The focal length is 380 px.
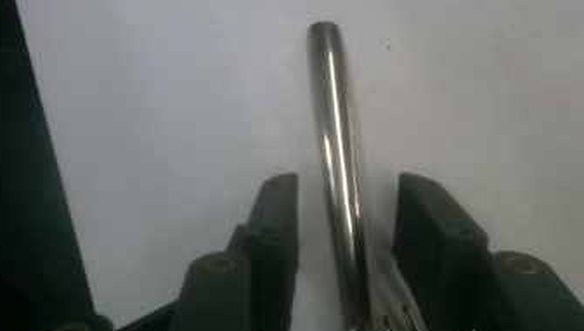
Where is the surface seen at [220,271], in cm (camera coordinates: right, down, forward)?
(-1.2, 1.8, 6.5)

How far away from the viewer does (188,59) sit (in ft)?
0.402

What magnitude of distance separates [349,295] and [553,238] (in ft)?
0.207

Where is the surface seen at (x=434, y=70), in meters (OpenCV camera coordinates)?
(0.044, -0.030, 0.115)

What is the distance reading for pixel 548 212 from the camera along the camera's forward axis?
107 millimetres

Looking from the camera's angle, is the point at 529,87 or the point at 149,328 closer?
the point at 149,328

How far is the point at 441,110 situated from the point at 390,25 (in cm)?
3.1

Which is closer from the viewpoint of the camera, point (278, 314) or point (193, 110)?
point (278, 314)

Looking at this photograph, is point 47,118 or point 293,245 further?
point 47,118

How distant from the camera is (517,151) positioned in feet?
0.361

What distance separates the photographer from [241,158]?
11.7 cm

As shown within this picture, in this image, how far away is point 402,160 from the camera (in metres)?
0.113

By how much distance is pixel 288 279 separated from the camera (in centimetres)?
7.5

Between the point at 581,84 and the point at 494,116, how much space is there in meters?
0.029

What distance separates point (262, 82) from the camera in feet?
0.391

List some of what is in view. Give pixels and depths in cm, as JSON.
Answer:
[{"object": "steel utensil handle", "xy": [333, 125], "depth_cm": 11.6}]

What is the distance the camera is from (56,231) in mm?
158

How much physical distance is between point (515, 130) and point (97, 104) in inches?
5.13
